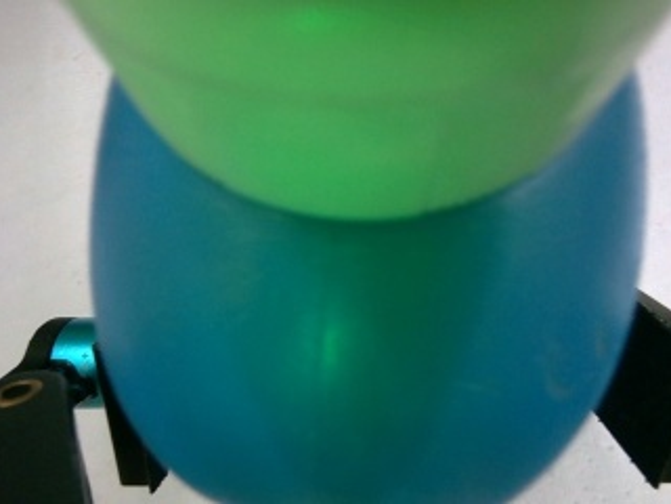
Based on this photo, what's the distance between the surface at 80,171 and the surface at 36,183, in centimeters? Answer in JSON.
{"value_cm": 2.4}

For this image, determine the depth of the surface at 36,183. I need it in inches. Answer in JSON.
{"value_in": 9.2}

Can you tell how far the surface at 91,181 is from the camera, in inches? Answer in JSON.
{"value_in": 9.1}

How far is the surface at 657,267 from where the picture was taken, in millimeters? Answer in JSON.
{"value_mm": 200}

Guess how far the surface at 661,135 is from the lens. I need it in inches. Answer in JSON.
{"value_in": 8.8}

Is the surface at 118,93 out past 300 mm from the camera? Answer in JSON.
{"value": false}

